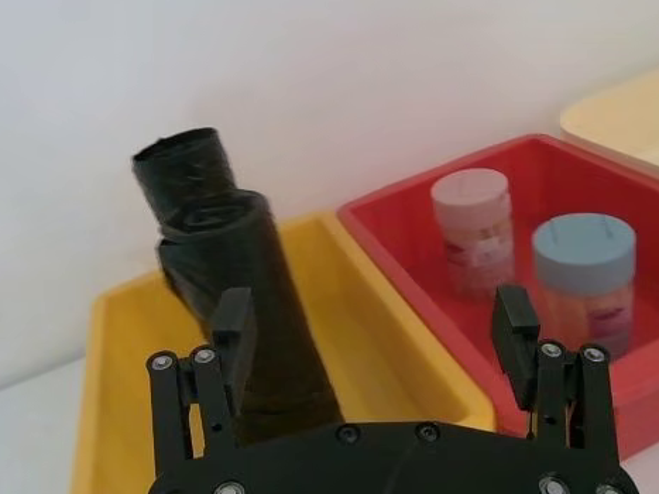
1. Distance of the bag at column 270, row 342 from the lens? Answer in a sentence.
It's roughly 24.8 centimetres from the lens.
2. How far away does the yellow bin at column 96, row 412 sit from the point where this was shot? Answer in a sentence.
That's 30.1 centimetres.
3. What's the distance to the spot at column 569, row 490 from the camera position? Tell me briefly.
Approximately 10.2 centimetres.
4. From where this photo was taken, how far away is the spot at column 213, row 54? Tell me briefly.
Somewhere near 39.2 centimetres.
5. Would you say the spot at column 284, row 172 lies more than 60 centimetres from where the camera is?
No.
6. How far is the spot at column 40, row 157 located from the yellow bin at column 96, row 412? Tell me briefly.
Approximately 18.6 centimetres.
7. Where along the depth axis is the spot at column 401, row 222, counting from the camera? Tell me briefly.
Looks like 44.8 centimetres.
